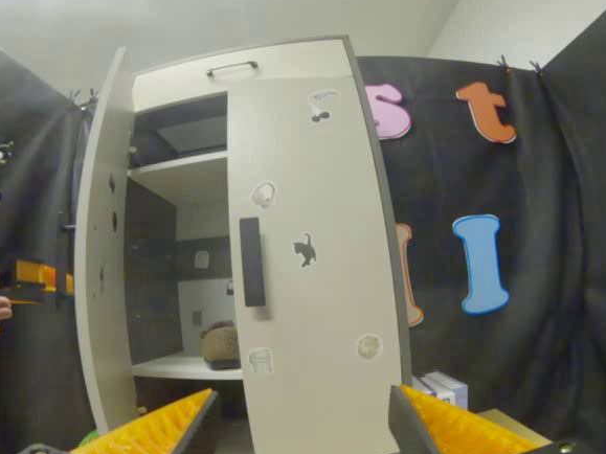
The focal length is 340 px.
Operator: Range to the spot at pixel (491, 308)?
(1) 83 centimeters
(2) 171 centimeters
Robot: 1
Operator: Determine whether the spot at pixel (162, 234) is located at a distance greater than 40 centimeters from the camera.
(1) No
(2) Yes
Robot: 2
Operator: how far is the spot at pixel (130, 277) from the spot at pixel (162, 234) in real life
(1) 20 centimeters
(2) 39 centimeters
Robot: 1
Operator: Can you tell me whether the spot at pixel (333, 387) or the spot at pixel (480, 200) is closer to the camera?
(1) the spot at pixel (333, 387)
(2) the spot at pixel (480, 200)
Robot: 1
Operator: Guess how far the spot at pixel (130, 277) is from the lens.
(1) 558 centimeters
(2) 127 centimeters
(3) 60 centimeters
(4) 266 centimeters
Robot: 3
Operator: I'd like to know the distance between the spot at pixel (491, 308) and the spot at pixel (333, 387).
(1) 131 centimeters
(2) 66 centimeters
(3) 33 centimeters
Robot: 2
